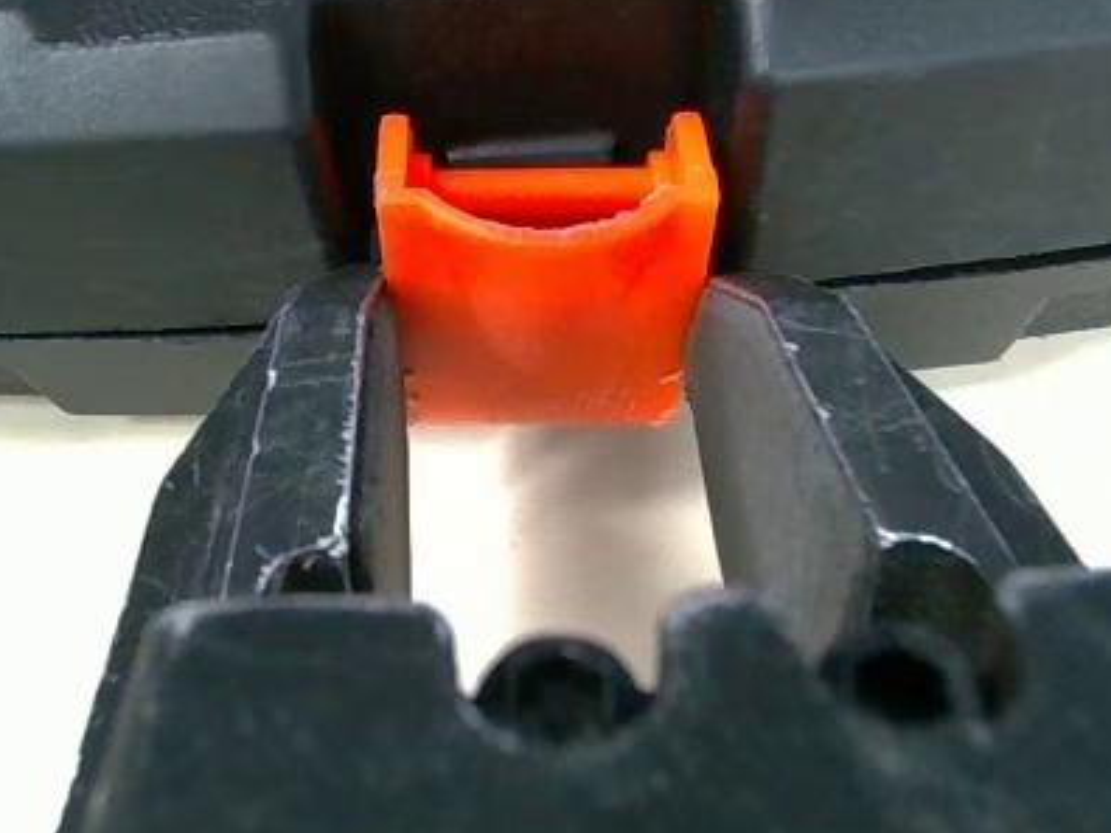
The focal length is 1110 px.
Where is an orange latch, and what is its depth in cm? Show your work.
Pixel: (542, 281)
Edges: (386, 270), (709, 267)
Size in the image = sqrt((709 - 386)^2 + (270 - 267)^2) = 323 px
Physical size ≈ 2.9 cm
Distance = focal length * physical size / size in the image = 1110 * 2.9 / 323 = 10.0 cm
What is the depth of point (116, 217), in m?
0.099
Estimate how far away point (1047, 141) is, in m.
0.096
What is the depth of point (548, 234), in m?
0.095
